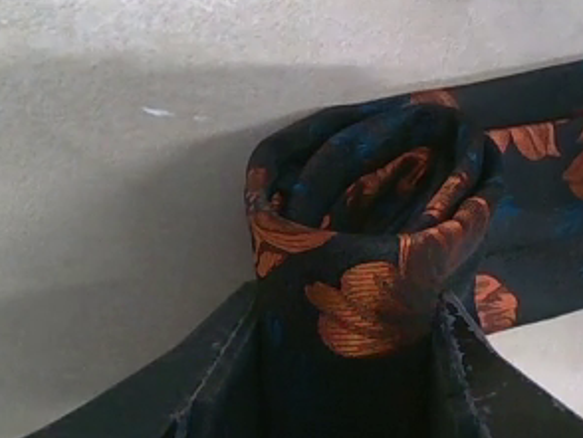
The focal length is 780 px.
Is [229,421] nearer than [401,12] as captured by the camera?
Yes

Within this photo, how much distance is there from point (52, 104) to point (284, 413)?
0.08m

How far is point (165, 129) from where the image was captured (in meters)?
0.17

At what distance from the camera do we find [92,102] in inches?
6.22

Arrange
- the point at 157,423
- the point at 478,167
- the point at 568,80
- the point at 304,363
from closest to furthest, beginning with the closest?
the point at 157,423 < the point at 304,363 < the point at 478,167 < the point at 568,80

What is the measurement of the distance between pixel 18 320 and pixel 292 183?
0.204 ft

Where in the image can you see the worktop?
(143, 90)

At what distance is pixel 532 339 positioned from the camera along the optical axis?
22.5 centimetres

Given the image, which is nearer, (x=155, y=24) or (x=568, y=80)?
(x=155, y=24)

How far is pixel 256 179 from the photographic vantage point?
0.14 m

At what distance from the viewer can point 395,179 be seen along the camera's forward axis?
15.6cm

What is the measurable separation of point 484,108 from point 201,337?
0.357ft

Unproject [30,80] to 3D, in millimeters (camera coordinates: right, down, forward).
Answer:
(-49, -27, 152)

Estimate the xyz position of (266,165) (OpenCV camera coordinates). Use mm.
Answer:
(-4, -10, 142)

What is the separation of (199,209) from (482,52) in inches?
3.31

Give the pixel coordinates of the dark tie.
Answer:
(578,159)

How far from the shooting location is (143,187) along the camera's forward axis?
0.17 metres

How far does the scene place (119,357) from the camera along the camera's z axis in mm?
172

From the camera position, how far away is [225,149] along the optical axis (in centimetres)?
17.2
